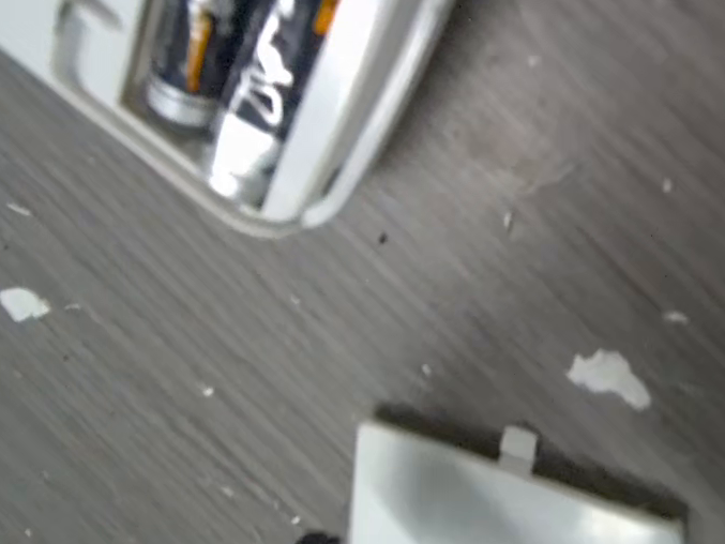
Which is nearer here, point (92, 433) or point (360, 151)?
point (360, 151)

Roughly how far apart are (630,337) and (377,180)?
0.038 meters

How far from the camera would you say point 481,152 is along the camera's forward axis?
88mm

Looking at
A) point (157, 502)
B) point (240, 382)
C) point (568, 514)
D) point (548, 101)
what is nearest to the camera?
point (548, 101)

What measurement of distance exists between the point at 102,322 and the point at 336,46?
8.0 centimetres

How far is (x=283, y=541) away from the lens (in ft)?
0.457

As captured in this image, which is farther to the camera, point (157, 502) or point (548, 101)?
point (157, 502)

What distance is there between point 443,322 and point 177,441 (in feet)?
0.200

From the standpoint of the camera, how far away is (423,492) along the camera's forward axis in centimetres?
11.3

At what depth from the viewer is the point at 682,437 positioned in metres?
0.090

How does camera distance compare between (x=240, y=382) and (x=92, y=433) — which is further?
(x=92, y=433)

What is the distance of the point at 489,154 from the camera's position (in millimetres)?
87

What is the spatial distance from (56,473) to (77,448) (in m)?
0.011

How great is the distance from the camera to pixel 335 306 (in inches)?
4.36

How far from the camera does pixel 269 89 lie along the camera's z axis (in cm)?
8.2

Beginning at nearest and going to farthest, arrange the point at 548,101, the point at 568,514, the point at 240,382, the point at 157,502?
the point at 548,101, the point at 568,514, the point at 240,382, the point at 157,502

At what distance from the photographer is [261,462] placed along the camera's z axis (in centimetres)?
13.3

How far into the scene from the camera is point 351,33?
73mm

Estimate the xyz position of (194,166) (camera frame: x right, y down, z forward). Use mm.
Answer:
(-19, -12, 91)

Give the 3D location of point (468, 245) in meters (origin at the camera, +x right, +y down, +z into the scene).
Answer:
(0.014, -0.003, 0.094)

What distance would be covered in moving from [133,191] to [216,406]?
0.036 m

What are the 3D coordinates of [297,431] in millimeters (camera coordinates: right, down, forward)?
(-9, 23, 126)
